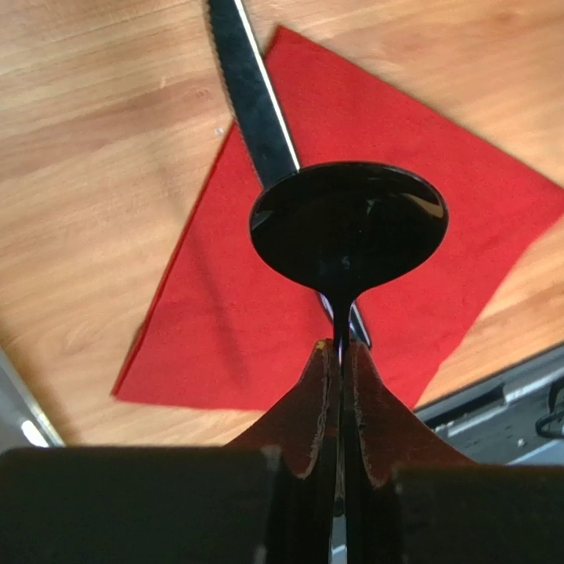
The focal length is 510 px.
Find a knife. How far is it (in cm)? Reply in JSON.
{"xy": [241, 63], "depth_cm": 18.7}
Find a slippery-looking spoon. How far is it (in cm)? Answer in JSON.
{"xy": [349, 220], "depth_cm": 10.7}
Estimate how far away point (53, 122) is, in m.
0.178
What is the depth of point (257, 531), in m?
0.032
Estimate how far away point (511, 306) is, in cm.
35.3
